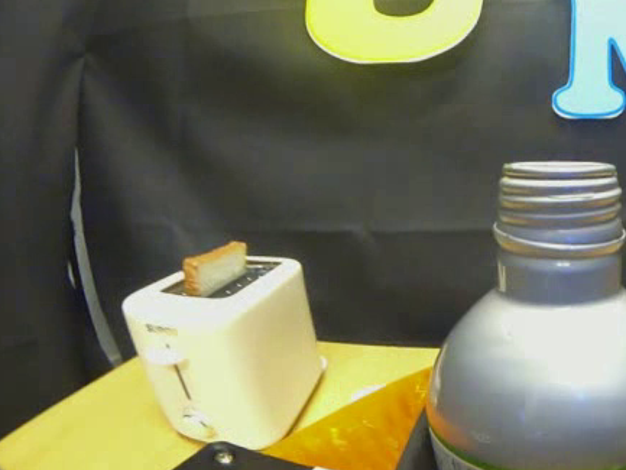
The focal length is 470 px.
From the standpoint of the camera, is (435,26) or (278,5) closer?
(435,26)

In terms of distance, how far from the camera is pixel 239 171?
0.722 m

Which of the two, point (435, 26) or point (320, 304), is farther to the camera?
point (320, 304)

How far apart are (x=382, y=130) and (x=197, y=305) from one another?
38.4 cm

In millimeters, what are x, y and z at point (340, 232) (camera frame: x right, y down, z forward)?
(40, -5, 680)

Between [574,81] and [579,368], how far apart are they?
1.959ft

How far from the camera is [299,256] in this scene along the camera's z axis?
2.327 feet

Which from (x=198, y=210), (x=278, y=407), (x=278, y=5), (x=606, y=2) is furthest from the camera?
(x=198, y=210)

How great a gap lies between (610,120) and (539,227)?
58.4 centimetres

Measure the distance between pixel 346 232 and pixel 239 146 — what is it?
220mm

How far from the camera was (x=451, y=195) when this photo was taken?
0.616 metres

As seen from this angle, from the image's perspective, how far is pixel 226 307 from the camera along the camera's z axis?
38.9 centimetres

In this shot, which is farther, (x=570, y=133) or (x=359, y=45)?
(x=359, y=45)

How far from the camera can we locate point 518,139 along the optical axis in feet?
1.879

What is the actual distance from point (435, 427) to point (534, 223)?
0.205ft

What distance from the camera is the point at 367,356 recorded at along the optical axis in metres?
0.612

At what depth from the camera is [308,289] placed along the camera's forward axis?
2.344 ft

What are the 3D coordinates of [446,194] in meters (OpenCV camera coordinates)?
(0.179, -0.063, 0.618)

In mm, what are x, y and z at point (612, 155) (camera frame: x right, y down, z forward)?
(395, -122, 532)

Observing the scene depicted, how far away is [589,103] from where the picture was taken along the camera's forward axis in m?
0.528

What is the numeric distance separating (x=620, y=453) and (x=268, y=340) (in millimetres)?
376

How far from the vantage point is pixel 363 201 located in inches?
25.98

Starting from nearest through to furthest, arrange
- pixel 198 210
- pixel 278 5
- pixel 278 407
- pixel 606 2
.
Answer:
1. pixel 278 407
2. pixel 606 2
3. pixel 278 5
4. pixel 198 210
